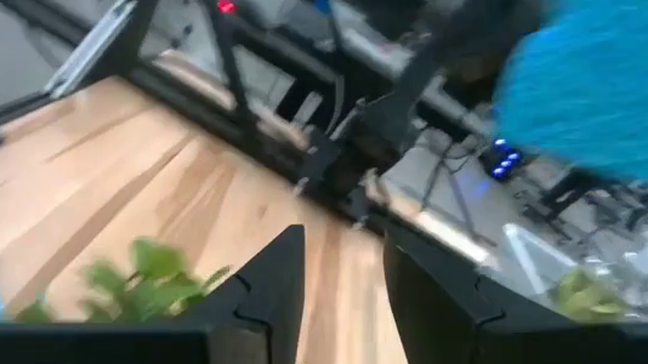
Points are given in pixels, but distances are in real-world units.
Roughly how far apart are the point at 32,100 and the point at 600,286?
2.120 feet

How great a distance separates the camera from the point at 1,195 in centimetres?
32.8

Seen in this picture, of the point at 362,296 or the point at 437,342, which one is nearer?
the point at 437,342

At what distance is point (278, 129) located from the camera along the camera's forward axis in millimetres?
687

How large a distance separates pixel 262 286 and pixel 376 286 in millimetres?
486

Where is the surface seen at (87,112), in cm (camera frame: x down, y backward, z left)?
(-8.5, -46.6, 28.8)

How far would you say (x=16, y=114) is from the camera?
0.40 meters

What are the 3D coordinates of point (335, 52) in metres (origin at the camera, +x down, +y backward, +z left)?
(-0.312, -0.949, -0.027)

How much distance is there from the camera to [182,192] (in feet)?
1.50

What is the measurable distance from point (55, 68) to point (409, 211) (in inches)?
23.25

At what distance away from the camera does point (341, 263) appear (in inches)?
20.78

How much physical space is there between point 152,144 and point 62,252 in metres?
0.20

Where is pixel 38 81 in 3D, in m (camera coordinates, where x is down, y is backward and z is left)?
(-0.121, -0.458, 0.346)

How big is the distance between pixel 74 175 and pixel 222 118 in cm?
24.5

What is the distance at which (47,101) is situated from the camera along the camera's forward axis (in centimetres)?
44.1

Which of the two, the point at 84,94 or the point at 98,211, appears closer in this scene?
the point at 98,211

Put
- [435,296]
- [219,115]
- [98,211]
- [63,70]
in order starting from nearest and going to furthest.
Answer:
[435,296], [98,211], [63,70], [219,115]

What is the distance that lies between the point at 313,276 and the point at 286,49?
0.61m

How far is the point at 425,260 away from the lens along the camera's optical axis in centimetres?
8.4

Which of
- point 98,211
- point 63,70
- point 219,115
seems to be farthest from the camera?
point 219,115

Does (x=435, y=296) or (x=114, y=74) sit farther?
(x=114, y=74)

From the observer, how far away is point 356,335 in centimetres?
44.6

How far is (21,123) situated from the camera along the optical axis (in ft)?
1.30
